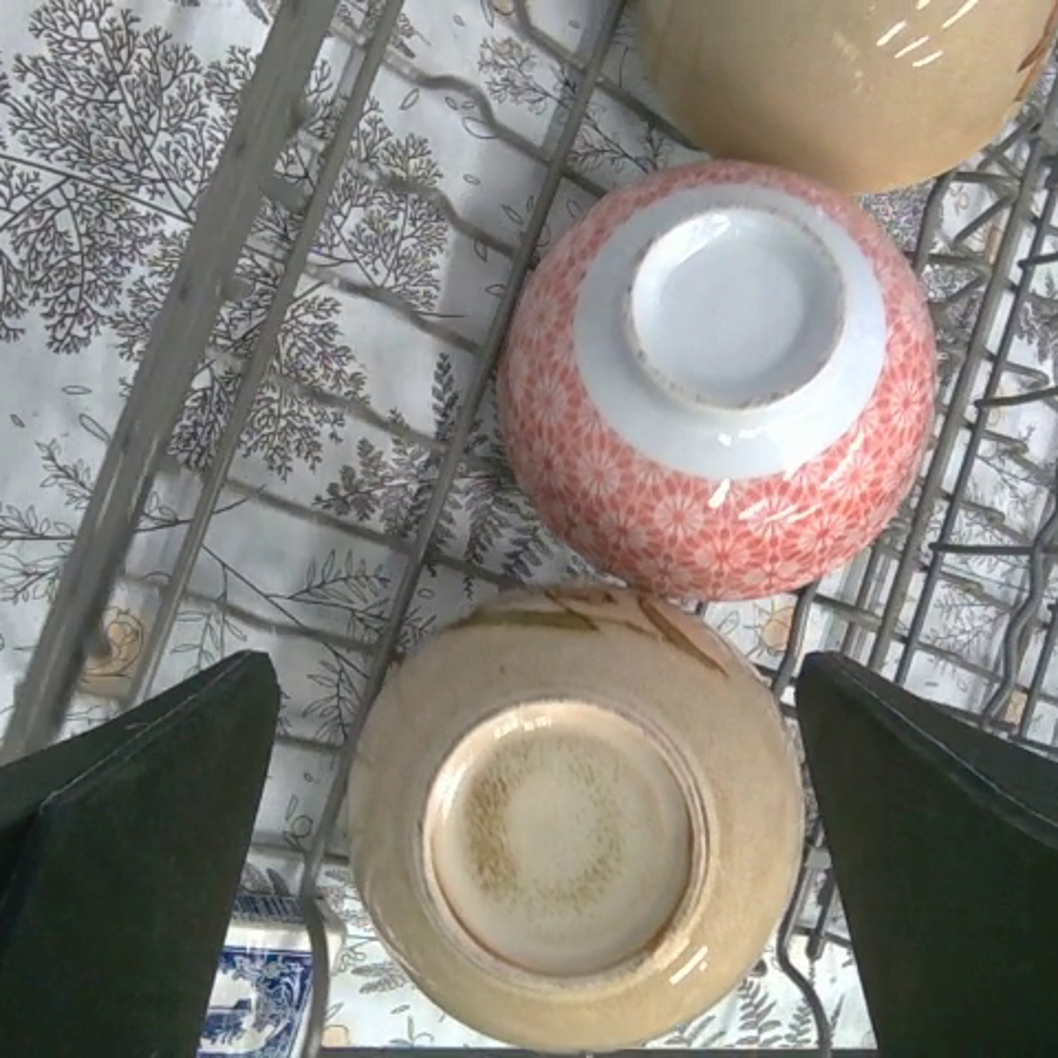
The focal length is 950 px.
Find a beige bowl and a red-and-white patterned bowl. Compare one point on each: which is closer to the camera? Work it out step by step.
Beige bowl: pixel (845, 89), depth ≈ 22.4 cm
Red-and-white patterned bowl: pixel (717, 373), depth ≈ 20.4 cm
Compare the depths: 20.4 < 22.4
Answer: red-and-white patterned bowl
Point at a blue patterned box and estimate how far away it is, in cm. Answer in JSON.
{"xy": [261, 975], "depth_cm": 24.0}
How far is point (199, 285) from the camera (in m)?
0.229
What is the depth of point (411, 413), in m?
0.260
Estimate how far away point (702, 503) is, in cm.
21.4
